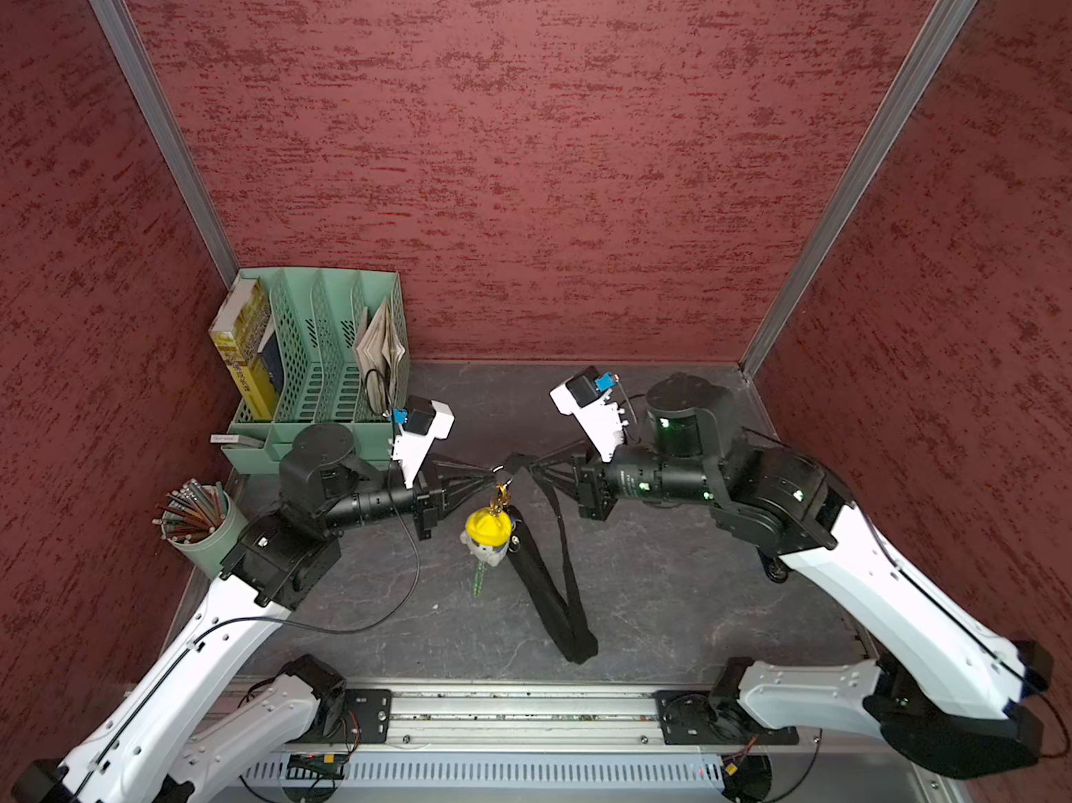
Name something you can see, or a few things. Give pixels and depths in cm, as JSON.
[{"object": "white perforated cable tray", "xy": [697, 768], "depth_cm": 72.5}, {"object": "pencils bundle in cup", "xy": [191, 511], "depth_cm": 82.7}, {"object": "white ruler stick", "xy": [219, 438], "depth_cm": 86.7}, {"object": "yellow book", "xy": [239, 327], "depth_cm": 93.4}, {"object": "aluminium base rail", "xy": [303, 718], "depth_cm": 61.7}, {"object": "papers and brown folder", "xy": [379, 350], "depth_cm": 94.1}]
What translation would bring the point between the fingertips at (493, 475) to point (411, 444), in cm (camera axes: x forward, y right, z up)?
-7.2, -8.5, 4.2
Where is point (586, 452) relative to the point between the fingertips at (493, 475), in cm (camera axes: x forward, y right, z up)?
-7.5, 9.5, 3.4
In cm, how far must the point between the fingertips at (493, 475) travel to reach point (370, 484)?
14.4
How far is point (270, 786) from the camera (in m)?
0.71
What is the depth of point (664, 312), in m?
1.15
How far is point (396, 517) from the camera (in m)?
0.54
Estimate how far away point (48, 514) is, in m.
0.64
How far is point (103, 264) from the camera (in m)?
0.72
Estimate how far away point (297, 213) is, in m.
0.97
